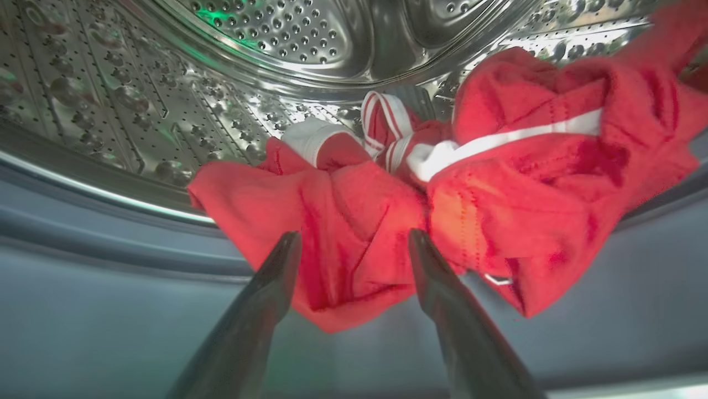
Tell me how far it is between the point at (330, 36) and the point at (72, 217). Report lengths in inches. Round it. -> ~13 in
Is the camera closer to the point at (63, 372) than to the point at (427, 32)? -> yes
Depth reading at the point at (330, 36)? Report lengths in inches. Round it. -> I'd say 13 in.
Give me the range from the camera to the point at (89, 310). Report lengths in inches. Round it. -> Roughly 4 in from the viewpoint.
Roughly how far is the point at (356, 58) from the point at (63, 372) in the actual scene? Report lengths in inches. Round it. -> Roughly 16 in in a straight line.
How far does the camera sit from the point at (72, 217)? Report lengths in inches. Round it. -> 4 in, roughly.
